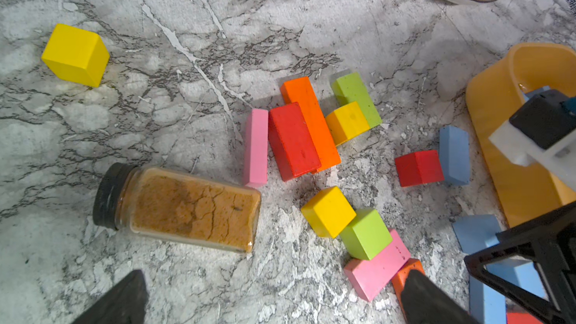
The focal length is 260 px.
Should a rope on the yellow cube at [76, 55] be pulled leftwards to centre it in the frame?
no

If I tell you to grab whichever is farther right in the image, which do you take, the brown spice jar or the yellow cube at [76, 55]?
the brown spice jar

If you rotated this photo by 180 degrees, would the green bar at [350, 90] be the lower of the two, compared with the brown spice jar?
yes

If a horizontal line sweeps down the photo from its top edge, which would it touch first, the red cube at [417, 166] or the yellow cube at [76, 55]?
the yellow cube

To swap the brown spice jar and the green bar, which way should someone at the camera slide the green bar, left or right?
left

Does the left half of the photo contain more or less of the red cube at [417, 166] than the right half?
less

